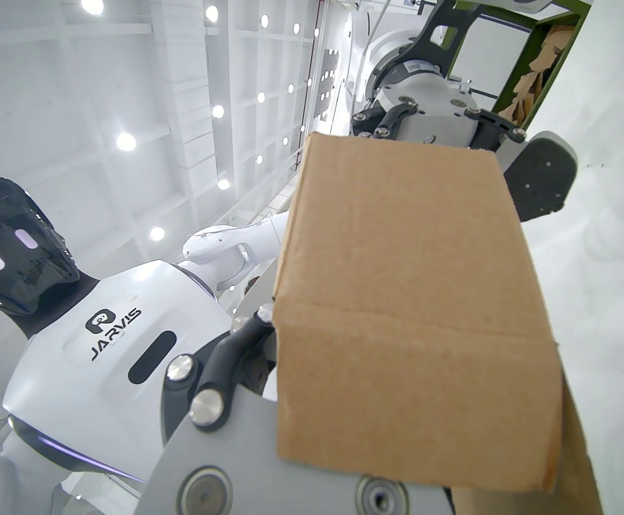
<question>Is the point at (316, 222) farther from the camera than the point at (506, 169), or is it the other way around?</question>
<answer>The point at (506, 169) is deeper.</answer>
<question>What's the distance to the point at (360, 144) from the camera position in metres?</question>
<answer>Looks like 0.094 meters.</answer>
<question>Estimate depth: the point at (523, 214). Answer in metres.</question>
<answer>I'd say 0.147 meters.</answer>
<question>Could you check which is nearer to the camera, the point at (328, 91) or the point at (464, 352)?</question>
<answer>The point at (464, 352) is nearer the lens.</answer>
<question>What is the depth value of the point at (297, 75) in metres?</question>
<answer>It's about 5.712 meters away.</answer>
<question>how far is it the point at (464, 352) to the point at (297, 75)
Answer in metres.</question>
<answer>I'd say 7.129 meters.</answer>
